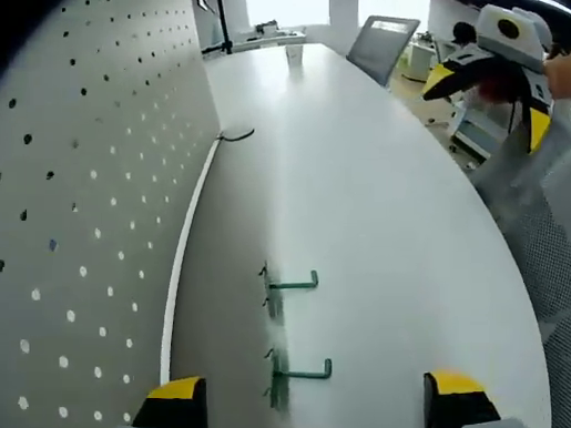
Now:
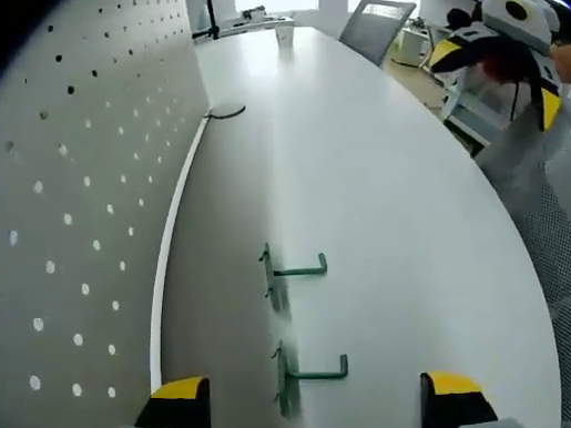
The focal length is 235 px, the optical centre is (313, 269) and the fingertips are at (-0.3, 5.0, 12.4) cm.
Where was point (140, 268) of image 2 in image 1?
[156, 278]
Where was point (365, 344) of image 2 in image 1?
[350, 350]
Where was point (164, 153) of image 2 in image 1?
[179, 175]
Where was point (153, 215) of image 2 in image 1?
[168, 232]
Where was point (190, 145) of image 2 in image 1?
[202, 168]
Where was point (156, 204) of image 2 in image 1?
[172, 222]
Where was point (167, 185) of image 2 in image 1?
[182, 205]
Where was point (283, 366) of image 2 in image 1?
[272, 365]
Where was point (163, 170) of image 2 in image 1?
[178, 191]
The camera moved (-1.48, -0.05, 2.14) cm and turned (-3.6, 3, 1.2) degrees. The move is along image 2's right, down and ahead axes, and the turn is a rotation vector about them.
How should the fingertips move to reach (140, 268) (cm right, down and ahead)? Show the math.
Match in image 1: (156, 278)
Lens distortion: too large to triangulate
Depth ≈ 13.0 cm
Right of the camera ≈ -11.9 cm
Down from the camera ≈ -0.1 cm
Offset = (right, down, depth) − fingertips = (-11.9, -0.1, 13.0) − (-0.3, 5.0, 12.4) = (-11.6, -5.1, 0.6) cm
Is that point where the fingertips would close? no
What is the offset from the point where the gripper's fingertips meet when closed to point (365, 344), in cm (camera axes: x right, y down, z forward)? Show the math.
Match in image 1: (350, 350)
Lens distortion: small
With the camera's turn undone = (350, 350) rotated by (3.6, -3, -1.2) degrees = (338, 333)
Shift in x = 338 − 365 = -27 px
Pixels from centre = 338 − 313 = 25 px
Depth = (focal length × move right − pixels from centre × move ahead) / shift = (235 × (-1.48) − 25 × 2.14) / (-27) = (-347.8 − 53.5) / (-27) = -401.3 / (-27) = 14.9 cm
Right of the camera ≈ 3.5 cm
Down from the camera ≈ 5.0 cm
Offset = (right, down, depth) − fingertips = (3.5, 5.0, 14.9) − (-0.3, 5.0, 12.4) = (3.8, 0.0, 2.5) cm
Is that point where the fingertips would close? no
